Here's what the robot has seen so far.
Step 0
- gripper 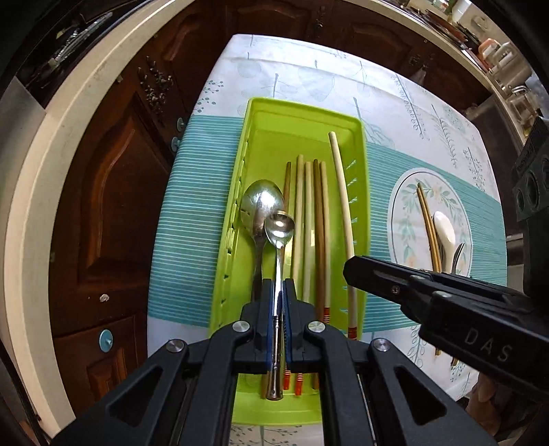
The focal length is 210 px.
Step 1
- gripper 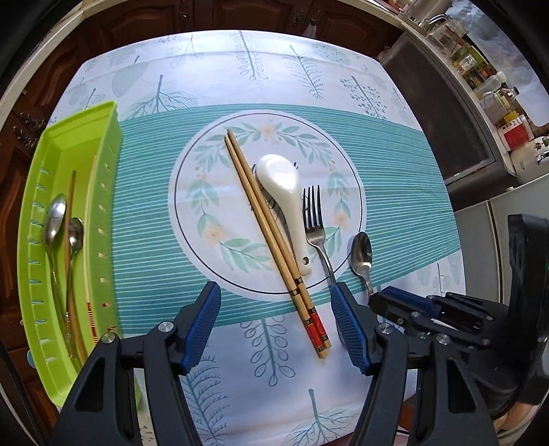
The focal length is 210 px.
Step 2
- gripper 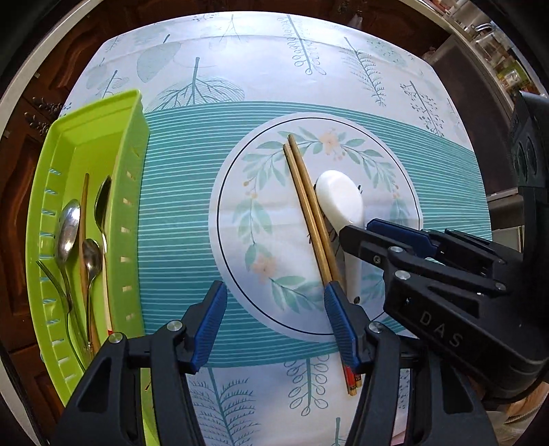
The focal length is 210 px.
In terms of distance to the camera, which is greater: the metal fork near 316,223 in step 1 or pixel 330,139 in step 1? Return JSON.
{"estimate": "pixel 330,139 in step 1"}
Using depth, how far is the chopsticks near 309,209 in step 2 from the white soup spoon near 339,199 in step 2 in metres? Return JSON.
{"estimate_m": 0.025}
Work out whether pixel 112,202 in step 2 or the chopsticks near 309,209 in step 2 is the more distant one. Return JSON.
{"estimate": "chopsticks near 309,209 in step 2"}
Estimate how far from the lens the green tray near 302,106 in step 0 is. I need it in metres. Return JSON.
{"estimate_m": 0.183}
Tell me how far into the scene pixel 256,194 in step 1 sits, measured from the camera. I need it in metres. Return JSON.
{"estimate_m": 0.191}
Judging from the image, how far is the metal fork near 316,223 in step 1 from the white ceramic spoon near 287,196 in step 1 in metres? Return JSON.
{"estimate_m": 0.042}
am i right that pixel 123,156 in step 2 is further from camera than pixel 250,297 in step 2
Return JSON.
{"estimate": false}
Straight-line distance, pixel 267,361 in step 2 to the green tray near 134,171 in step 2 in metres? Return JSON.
{"estimate_m": 0.184}
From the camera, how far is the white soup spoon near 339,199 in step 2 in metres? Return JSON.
{"estimate_m": 0.157}
